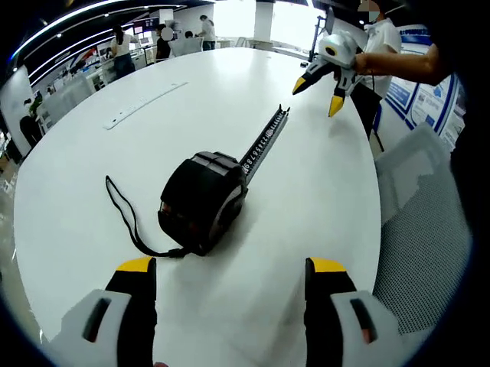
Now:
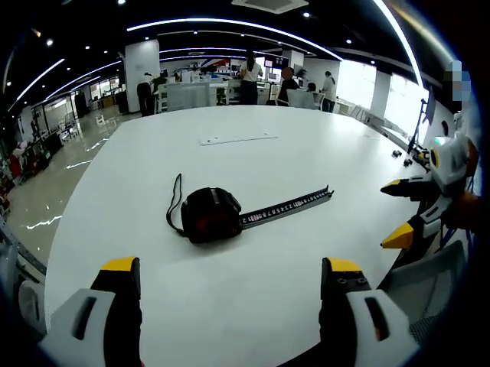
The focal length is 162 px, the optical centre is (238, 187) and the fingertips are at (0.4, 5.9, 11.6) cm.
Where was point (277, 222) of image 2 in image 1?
[265, 161]
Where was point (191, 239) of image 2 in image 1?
[202, 250]
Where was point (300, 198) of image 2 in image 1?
[266, 127]
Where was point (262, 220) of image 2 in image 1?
[253, 169]
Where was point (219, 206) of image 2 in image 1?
[229, 176]
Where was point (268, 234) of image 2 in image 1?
[270, 181]
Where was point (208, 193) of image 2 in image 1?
[196, 168]
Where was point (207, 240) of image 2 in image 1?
[218, 239]
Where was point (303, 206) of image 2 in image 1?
[275, 132]
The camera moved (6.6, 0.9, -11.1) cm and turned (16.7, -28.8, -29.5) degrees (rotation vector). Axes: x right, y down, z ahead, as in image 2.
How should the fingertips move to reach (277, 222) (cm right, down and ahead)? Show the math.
In image 1: (265, 161)
Lens distortion: small
Corrected for the turn = (265, 161) rotated by (-16.7, 28.8, 29.5) degrees = (362, 254)
Shift in x = 362 − 277 = 85 px
Pixels from centre = 362 − 238 = 124 px
Depth = (focal length × move right − pixels from centre × move ahead) ÷ shift = (162 × 6.6 − 124 × (-11.1)) ÷ 85 = (1069.2 − (-1376.4)) ÷ 85 = 2445.6 ÷ 85 = 28.8 cm
Right of the camera ≈ 7.2 cm
Down from the camera ≈ 6.4 cm
From the fingertips = (right, down, depth) − fingertips = (7.2, 6.4, 28.8) − (0.4, 5.9, 11.6) = (6.8, 0.5, 17.2) cm
If I closed now, would that point be between the fingertips? no
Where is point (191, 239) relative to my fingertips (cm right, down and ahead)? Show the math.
In image 1: (202, 250)
Lens distortion: small
Corrected for the turn = (202, 250) rotated by (-16.7, 28.8, 29.5) degrees = (239, 299)
Shift in y = 299 − 239 = 60 px
Pixels from centre = 299 − 187 = 112 px
Depth = (focal length × move down − pixels from centre × move ahead) ÷ shift = (162 × 0.9 − 112 × (-11.1)) ÷ 60 = (145.8 − (-1243.2)) ÷ 60 = 1389 ÷ 60 = 23.1 cm
Right of the camera ≈ -7.2 cm
Down from the camera ≈ 8.0 cm
From the fingertips = (right, down, depth) − fingertips = (-7.2, 8.0, 23.1) − (0.4, 5.9, 11.6) = (-7.6, 2.1, 11.5) cm
If I closed now, would that point be between the fingertips? no
